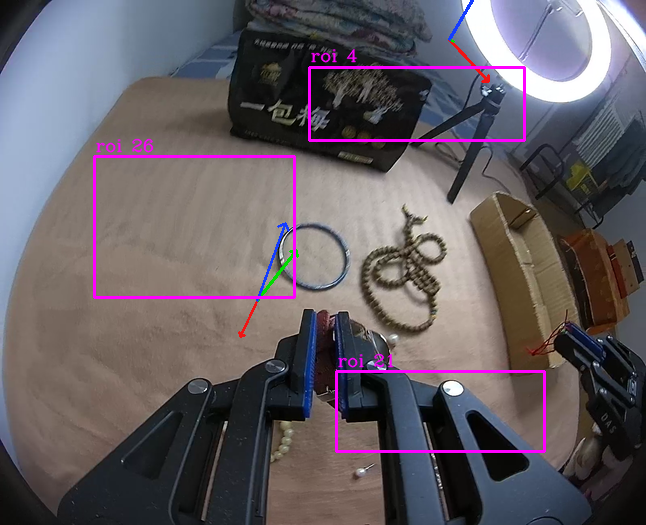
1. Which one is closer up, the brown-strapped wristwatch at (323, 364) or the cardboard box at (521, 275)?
brown-strapped wristwatch
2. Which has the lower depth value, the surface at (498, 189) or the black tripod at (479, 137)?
black tripod at (479, 137)
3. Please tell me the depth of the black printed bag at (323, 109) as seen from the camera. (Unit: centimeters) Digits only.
26.7
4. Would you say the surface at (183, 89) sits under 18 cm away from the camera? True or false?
false
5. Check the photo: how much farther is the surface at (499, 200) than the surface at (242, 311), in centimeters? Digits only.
11.2
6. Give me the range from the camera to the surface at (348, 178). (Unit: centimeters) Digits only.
30.8
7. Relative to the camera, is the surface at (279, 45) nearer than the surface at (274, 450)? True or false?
false
